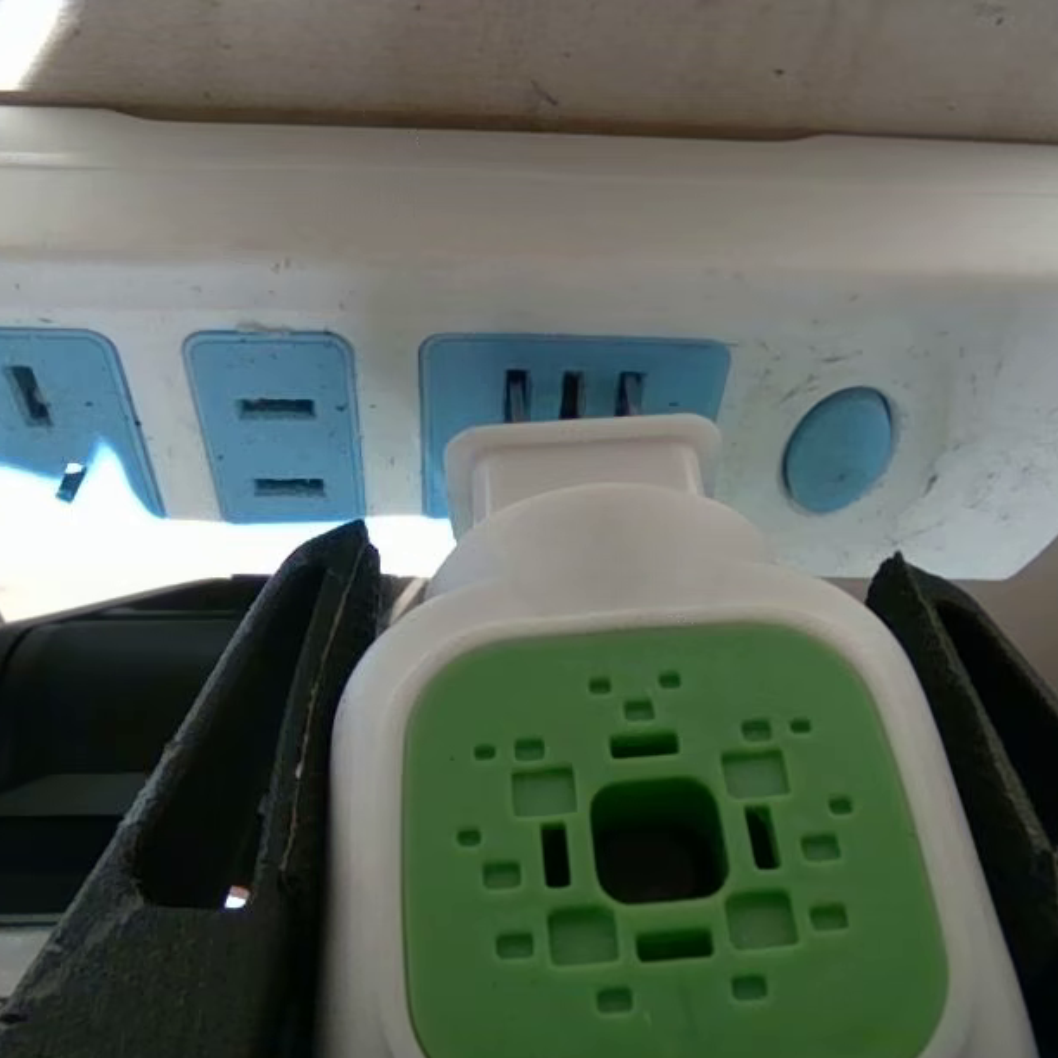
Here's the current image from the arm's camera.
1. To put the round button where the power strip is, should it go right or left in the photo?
left
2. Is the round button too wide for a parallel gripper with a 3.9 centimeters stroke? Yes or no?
no
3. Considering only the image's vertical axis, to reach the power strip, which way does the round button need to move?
up
